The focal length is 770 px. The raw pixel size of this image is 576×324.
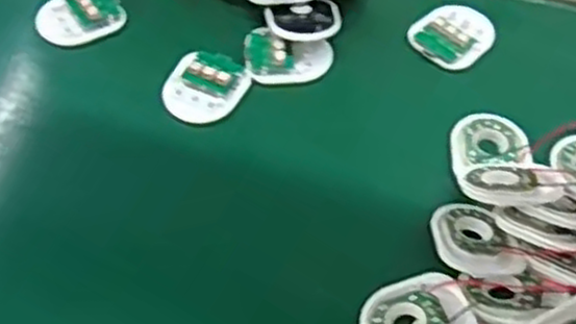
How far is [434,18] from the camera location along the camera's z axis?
21.96 inches

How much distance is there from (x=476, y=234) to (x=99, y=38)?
0.29m

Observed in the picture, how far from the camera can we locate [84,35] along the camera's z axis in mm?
543

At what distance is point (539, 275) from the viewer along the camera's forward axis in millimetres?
428

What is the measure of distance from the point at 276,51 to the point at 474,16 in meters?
0.15

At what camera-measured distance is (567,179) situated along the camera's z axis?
45.5cm

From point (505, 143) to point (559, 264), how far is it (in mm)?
97

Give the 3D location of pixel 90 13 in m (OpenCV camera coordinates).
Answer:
(-0.139, -0.104, 0.545)

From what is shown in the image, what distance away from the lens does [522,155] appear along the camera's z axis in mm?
482

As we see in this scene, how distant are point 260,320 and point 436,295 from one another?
3.90 inches

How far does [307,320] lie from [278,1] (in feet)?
0.77

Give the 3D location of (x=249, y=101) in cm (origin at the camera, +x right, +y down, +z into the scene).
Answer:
(-2.6, -4.0, 51.5)

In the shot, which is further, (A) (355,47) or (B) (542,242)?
(A) (355,47)

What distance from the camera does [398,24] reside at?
0.56 m

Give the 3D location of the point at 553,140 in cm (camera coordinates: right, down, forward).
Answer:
(17.0, -1.3, 50.2)

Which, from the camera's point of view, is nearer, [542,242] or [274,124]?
[542,242]

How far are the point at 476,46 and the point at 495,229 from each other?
156 mm

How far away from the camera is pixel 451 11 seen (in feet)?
1.85

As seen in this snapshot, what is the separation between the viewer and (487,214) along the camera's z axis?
45.7 centimetres

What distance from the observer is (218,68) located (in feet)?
1.71
